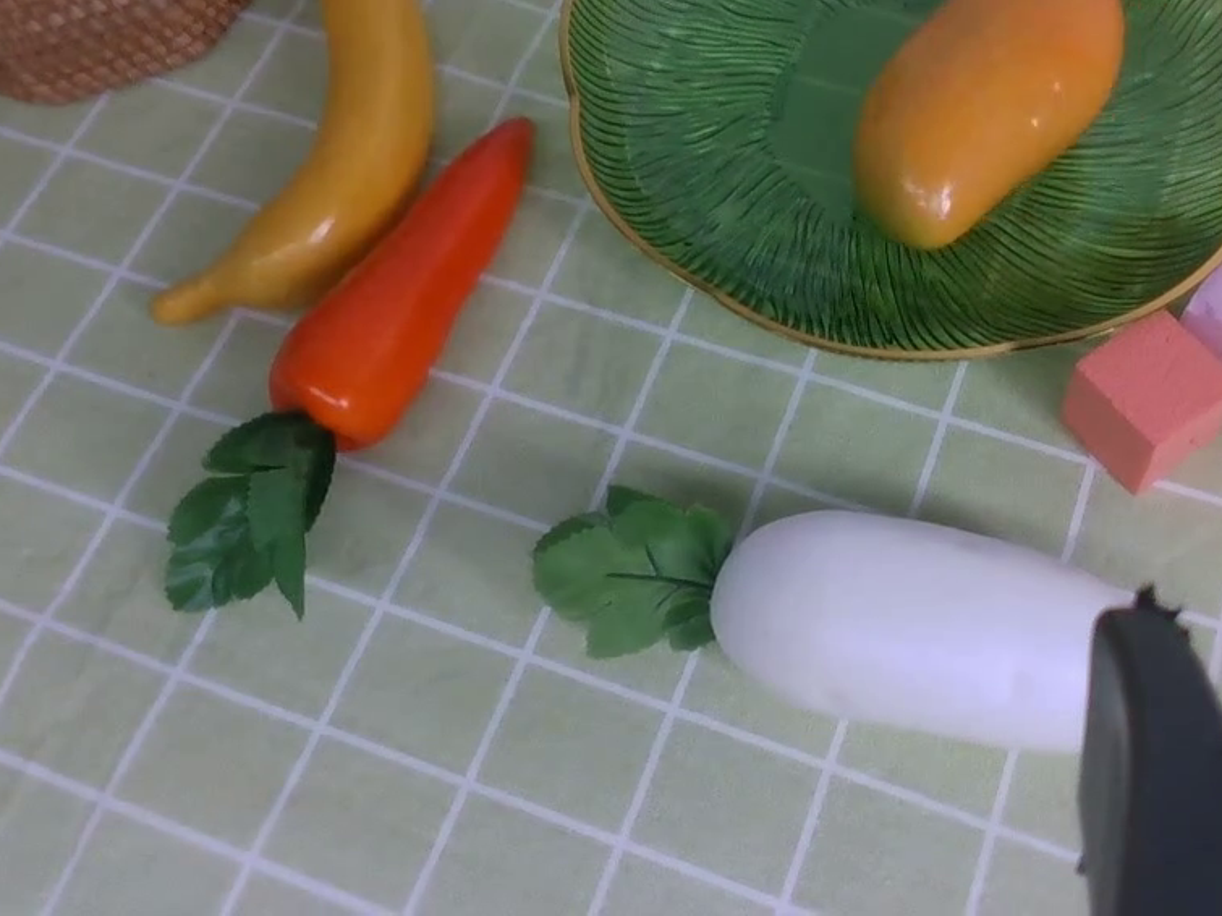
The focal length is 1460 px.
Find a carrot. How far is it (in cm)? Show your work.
Pixel: (363, 347)
Edges: (214, 605), (453, 160)
Span in the image = sqrt((453 - 214)^2 + (605 - 160)^2) = 505 px
Actual span ≈ 16.8 cm
Depth = focal length * actual span / span in the image = 1460 * 16.8 / 505 = 48.6 cm
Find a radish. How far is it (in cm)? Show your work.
Pixel: (902, 622)
Edges: (809, 710), (844, 512)
Span in the image = sqrt((844 - 809)^2 + (710 - 512)^2) = 201 px
Actual span ≈ 5.5 cm
Depth = focal length * actual span / span in the image = 1460 * 5.5 / 201 = 40.0 cm
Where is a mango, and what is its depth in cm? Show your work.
Pixel: (996, 80)
Edges: (921, 23), (1052, 160)
Span in the image = sqrt((1052 - 921)^2 + (160 - 23)^2) = 190 px
Actual span ≈ 6.3 cm
Depth = focal length * actual span / span in the image = 1460 * 6.3 / 190 = 48.4 cm
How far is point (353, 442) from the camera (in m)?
0.46
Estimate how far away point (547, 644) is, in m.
0.44
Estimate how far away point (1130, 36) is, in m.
0.54
